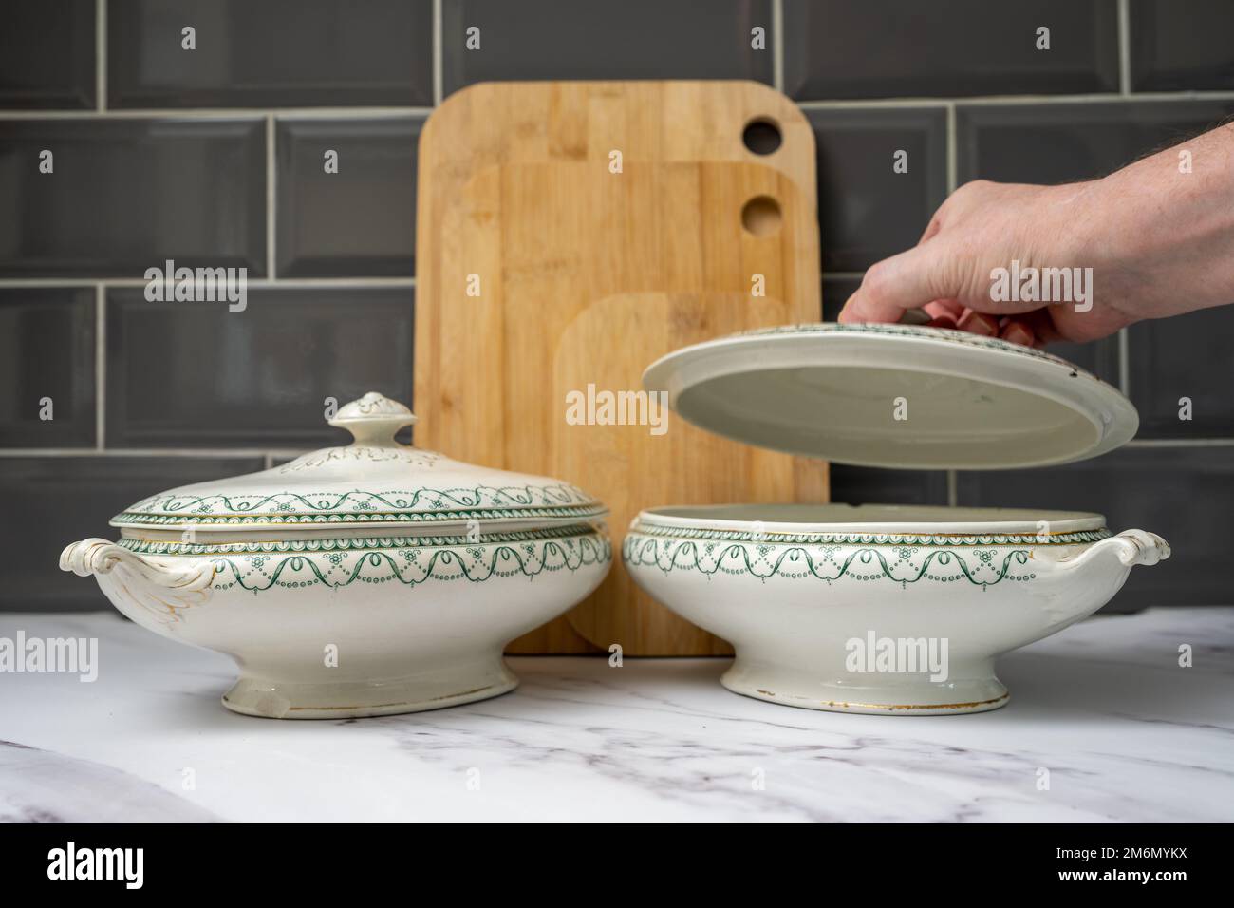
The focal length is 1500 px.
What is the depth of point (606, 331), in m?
0.859
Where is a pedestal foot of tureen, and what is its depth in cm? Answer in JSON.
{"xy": [368, 693], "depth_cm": 70.0}
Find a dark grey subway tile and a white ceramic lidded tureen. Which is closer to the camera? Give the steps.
Dark grey subway tile: at (252, 365), depth ≈ 95.3 cm
White ceramic lidded tureen: at (357, 571), depth ≈ 65.4 cm
Compare the depths: 65.4 < 95.3
Closer to the camera: white ceramic lidded tureen
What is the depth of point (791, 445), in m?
0.842
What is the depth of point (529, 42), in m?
0.943
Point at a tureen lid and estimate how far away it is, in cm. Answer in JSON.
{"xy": [366, 488], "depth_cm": 67.4}
